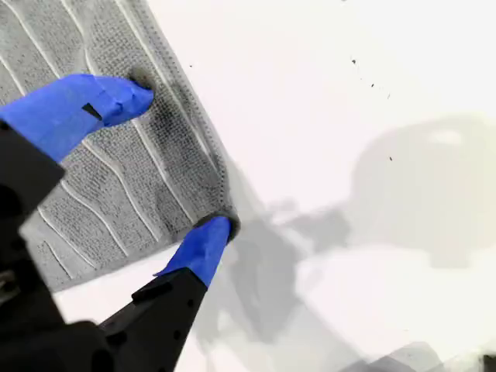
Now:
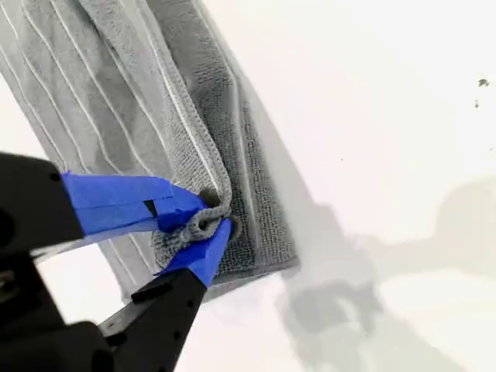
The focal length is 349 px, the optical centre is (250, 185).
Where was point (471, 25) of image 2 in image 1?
out of view
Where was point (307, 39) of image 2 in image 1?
out of view
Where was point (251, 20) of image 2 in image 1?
out of view
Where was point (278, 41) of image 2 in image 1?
out of view
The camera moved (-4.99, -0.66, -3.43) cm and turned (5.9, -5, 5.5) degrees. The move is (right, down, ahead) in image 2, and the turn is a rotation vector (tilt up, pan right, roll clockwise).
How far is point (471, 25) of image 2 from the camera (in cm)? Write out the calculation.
Match in image 1: out of view, so can't triangulate
Depth by eye ≈ 14.9 cm
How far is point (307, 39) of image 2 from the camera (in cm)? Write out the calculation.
Match in image 1: out of view, so can't triangulate
Depth by eye ≈ 18.1 cm
